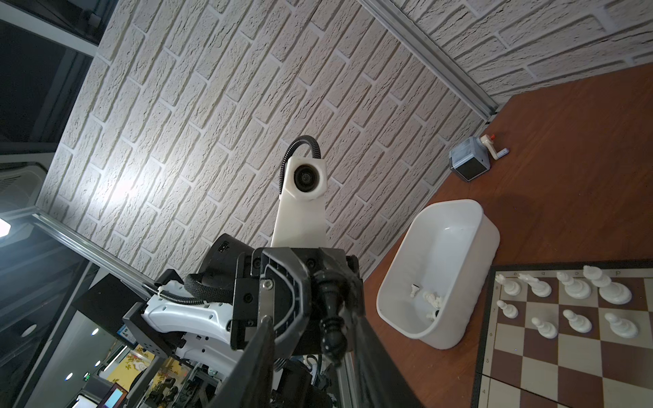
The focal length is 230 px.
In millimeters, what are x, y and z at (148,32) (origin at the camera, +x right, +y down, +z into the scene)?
(-428, -410, 600)

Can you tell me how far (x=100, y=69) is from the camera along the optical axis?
0.617 metres

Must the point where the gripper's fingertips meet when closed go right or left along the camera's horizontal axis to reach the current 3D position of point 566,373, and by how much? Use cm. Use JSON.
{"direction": "right", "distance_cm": 25.4}

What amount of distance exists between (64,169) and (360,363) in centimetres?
96.4

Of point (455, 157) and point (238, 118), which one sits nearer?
point (455, 157)

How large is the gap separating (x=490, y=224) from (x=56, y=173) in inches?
43.00

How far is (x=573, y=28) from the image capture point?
0.380 meters

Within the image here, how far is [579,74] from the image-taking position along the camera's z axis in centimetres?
43.0

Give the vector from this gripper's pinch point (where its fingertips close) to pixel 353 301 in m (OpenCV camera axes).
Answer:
(0.020, -0.007, 0.010)

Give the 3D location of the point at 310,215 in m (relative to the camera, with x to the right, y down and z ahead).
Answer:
(-0.002, 0.013, 0.197)

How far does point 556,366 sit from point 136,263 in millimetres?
966

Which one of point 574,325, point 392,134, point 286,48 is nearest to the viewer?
point 574,325

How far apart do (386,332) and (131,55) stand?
0.903 m

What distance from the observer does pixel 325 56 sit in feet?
2.046

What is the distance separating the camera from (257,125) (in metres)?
0.655

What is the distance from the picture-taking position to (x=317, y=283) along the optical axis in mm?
106

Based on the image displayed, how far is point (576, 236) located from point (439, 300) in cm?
20.4

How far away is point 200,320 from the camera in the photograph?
320mm

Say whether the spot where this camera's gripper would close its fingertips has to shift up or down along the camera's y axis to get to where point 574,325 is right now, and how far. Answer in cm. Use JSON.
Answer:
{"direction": "down", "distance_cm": 7.3}

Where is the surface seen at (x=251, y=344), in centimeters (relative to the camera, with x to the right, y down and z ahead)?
(-2.0, 4.5, 7.6)

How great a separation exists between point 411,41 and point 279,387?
2.669ft

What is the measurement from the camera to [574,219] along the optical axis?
0.312 m

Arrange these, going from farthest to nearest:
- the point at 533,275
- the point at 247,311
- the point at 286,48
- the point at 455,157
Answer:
the point at 286,48
the point at 455,157
the point at 533,275
the point at 247,311

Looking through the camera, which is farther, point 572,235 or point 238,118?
point 238,118

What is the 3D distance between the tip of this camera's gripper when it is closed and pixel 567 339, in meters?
0.319

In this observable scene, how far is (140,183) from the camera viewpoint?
2.244ft

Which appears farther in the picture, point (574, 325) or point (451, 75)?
point (451, 75)
